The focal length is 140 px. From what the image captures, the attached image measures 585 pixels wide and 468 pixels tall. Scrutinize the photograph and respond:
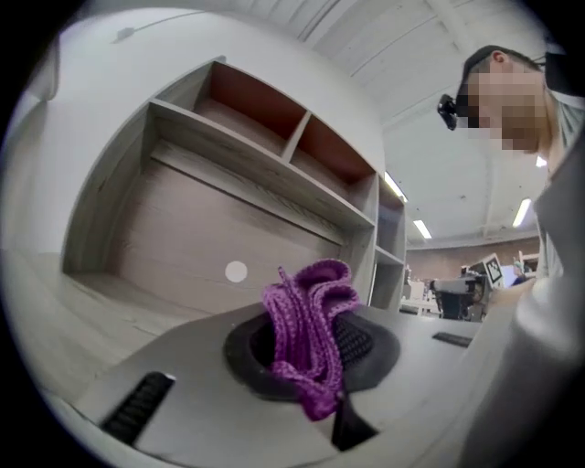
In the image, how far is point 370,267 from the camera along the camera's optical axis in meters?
0.34

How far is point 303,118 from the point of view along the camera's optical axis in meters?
0.29

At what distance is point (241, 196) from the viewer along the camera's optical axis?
0.31 m

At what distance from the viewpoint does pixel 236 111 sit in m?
0.32

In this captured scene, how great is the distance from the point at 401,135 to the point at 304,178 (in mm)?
2228

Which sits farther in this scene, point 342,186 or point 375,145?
point 375,145

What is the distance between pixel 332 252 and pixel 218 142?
43.4 cm

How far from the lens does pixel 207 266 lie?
0.26 meters

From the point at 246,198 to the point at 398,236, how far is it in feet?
1.96

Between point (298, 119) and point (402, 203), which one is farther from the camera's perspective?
point (402, 203)

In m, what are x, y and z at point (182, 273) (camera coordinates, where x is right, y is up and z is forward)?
(-0.247, -0.090, 0.234)

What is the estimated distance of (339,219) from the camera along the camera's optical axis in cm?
39.9

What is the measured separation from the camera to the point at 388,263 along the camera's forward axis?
492mm

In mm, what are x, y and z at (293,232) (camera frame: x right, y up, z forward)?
(-14, -4, 386)

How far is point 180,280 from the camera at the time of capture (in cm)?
23.0

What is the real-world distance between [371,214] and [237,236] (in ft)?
1.28

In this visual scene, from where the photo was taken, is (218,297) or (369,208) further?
(369,208)

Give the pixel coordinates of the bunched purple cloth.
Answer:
[310, 329]
